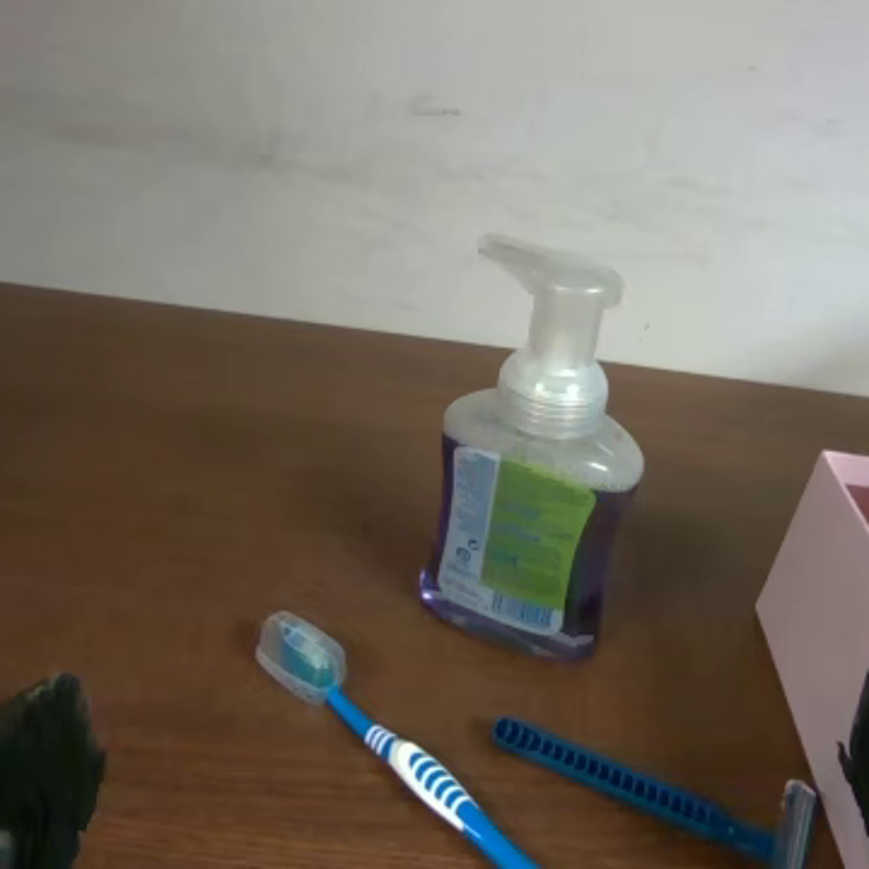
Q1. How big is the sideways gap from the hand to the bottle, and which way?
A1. 24 millimetres to the right.

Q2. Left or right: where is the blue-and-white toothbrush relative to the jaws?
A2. Left.

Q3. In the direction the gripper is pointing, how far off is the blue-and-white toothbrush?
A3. 163 millimetres.

